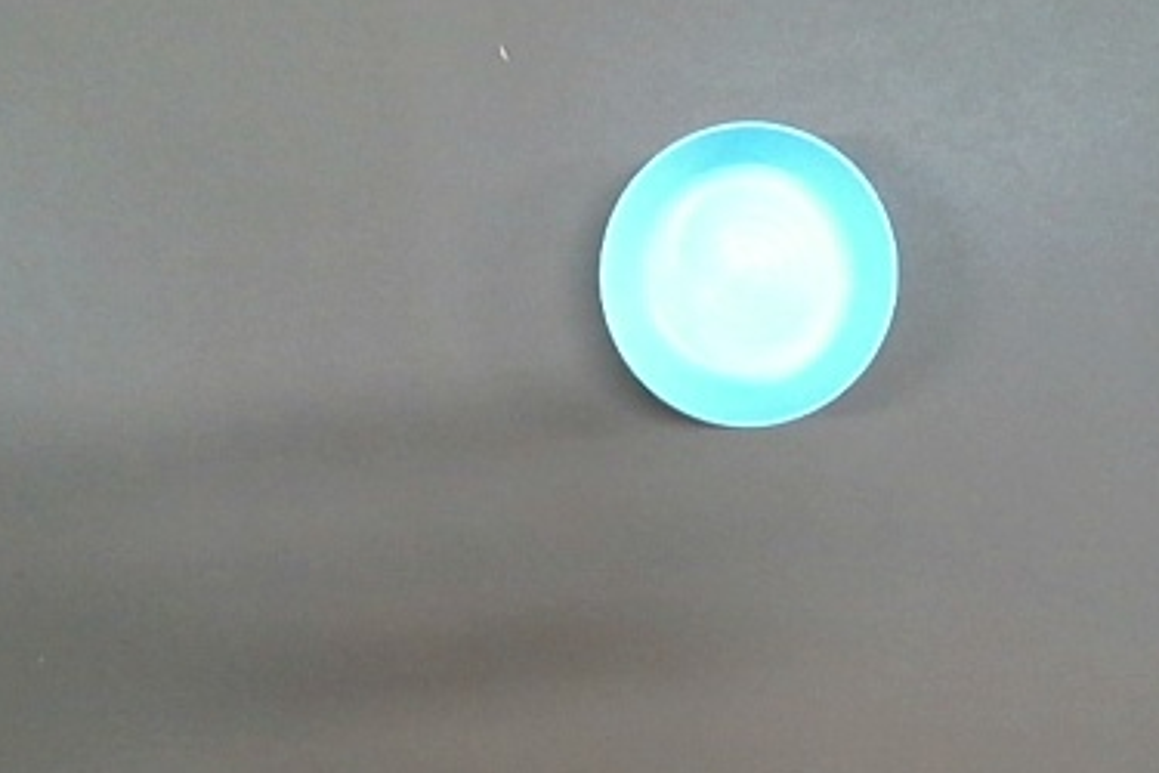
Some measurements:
Say the depth of the light blue bowl.
20.3 in
Edge to edge, how wide is the light blue bowl?
4.9 in
